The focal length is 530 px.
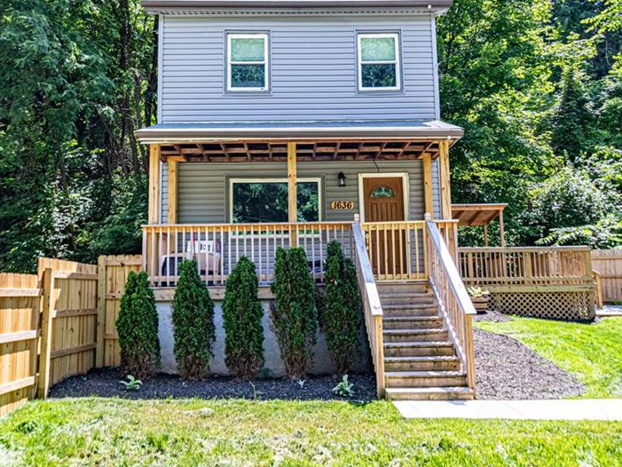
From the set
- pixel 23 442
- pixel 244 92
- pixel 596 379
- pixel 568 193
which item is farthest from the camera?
pixel 568 193

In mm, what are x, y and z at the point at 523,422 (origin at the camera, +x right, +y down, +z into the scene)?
(2165, 1921, 5457)

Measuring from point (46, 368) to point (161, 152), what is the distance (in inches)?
219

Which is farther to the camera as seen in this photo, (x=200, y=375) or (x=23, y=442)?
(x=200, y=375)

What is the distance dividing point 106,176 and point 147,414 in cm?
1585

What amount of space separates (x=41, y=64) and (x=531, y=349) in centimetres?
1418

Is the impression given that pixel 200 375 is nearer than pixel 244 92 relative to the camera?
Yes

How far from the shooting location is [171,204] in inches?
395

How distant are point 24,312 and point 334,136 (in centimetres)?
573

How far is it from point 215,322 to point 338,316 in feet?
6.38

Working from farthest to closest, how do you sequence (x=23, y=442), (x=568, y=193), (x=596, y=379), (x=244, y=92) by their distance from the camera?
1. (x=568, y=193)
2. (x=244, y=92)
3. (x=596, y=379)
4. (x=23, y=442)

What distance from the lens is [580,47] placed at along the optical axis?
21132mm

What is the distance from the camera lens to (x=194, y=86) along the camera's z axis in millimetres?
11606

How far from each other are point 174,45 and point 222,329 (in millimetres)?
6808

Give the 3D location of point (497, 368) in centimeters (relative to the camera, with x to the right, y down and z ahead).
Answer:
(269, 195, 769)

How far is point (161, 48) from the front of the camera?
1167 centimetres

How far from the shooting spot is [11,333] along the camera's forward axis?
5612mm

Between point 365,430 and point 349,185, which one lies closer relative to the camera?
point 365,430

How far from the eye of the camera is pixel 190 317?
7.59 metres

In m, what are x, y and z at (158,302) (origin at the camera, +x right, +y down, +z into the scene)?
(-2.35, 1.05, 8.21)

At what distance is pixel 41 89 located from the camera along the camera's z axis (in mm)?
14845

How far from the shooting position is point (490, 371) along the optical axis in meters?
7.56

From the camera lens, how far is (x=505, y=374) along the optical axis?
24.5 feet
